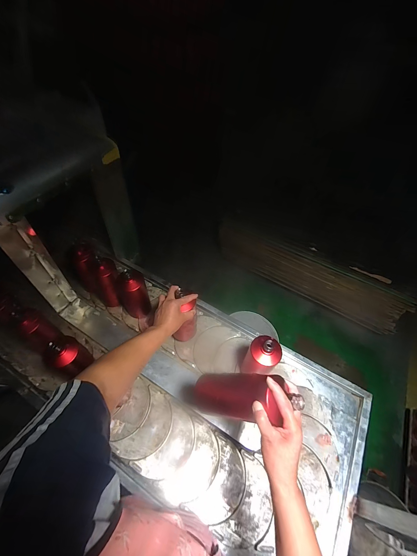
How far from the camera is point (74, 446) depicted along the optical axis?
25.8 cm

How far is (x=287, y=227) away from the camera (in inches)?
62.98

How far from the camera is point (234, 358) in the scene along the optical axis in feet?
2.511

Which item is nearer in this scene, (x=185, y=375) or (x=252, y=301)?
(x=185, y=375)

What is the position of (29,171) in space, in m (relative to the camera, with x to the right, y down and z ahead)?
(-0.471, -0.280, 0.628)

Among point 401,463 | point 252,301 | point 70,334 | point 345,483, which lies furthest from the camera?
point 252,301

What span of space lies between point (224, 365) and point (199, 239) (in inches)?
46.51

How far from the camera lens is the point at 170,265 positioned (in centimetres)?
179.2

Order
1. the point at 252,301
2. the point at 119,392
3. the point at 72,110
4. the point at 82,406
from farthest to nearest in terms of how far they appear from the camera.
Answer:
the point at 252,301
the point at 72,110
the point at 119,392
the point at 82,406

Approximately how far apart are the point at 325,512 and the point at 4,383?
38.48 inches

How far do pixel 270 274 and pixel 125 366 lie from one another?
141.5cm

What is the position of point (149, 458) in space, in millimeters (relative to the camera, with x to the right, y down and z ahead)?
(-150, 460, 599)

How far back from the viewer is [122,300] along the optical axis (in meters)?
0.809

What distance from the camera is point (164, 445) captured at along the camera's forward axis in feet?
2.036

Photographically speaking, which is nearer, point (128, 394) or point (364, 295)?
point (128, 394)

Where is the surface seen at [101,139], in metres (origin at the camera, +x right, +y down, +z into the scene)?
(-0.304, -0.396, 0.684)

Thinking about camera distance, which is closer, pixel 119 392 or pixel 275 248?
pixel 119 392

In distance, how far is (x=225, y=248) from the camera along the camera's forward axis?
1.774 metres

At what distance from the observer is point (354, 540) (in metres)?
0.957

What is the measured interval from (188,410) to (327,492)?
0.391m

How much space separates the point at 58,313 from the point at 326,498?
0.935 meters

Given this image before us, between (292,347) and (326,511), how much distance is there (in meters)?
1.070

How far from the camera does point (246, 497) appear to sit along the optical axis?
1.857 ft
